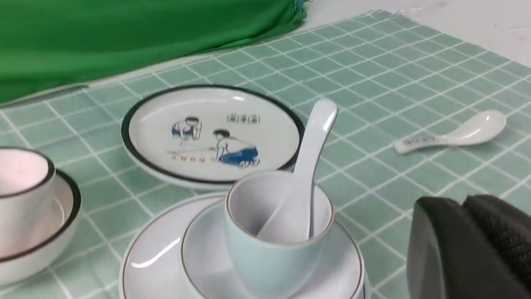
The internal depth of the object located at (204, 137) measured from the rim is 17 millimeters.
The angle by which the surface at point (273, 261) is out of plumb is 13°.
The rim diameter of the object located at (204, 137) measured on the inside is 176 millimeters.
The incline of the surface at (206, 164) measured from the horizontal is 2°.
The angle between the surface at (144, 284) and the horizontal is 21°.
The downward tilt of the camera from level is 35°.
